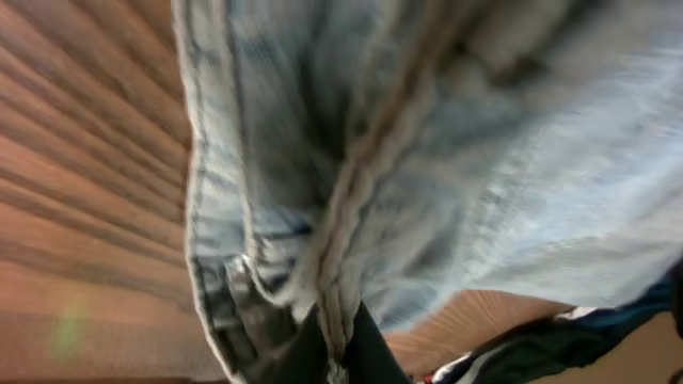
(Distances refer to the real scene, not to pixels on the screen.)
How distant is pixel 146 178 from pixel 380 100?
6.4cm

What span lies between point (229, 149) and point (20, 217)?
54 mm

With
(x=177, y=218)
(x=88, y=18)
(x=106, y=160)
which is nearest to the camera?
(x=88, y=18)

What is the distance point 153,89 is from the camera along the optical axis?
0.070 meters

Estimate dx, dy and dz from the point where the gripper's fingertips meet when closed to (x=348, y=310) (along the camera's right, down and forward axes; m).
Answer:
(0.003, -0.005, -0.012)

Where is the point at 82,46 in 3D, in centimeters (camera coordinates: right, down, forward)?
(-4.6, -2.6, 6.1)

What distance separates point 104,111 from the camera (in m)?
0.071

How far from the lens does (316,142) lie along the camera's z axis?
9.6cm

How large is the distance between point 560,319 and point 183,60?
77.4cm

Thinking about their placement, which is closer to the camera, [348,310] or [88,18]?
[88,18]

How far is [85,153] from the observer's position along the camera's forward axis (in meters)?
0.077

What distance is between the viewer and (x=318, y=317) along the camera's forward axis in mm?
80

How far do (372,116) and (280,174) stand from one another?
0.031 metres

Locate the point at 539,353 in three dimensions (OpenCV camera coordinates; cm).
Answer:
(37.1, 30.2, 64.4)

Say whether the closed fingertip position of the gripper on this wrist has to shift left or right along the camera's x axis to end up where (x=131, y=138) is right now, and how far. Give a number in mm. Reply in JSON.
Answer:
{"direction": "left", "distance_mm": 47}

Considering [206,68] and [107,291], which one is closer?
[206,68]

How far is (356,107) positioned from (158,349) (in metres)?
0.165

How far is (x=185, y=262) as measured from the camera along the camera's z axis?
0.402ft

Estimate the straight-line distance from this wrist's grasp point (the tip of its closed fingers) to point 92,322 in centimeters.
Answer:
10.7

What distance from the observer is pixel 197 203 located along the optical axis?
10.0cm

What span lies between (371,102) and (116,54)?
0.057 m

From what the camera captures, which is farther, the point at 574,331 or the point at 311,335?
the point at 574,331

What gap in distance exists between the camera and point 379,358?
0.062 m

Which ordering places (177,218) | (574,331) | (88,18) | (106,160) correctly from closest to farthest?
(88,18)
(106,160)
(177,218)
(574,331)

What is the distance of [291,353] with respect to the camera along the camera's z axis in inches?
2.52

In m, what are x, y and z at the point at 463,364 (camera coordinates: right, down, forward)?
(0.235, 0.331, 0.664)

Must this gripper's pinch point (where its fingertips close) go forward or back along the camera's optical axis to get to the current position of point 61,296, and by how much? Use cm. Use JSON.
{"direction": "forward", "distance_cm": 2.0}
